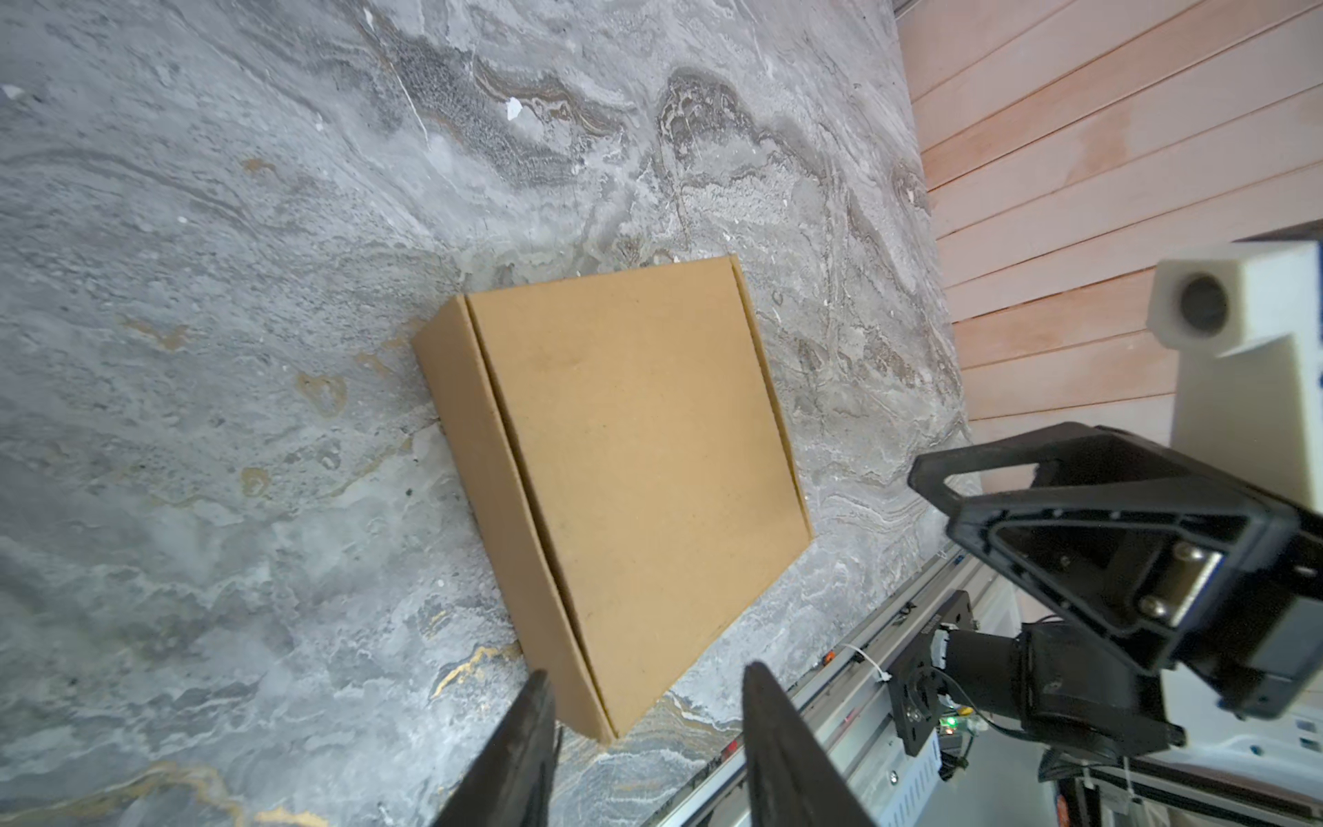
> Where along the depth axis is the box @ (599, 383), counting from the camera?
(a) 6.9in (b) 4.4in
a
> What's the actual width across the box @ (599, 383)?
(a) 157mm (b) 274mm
a
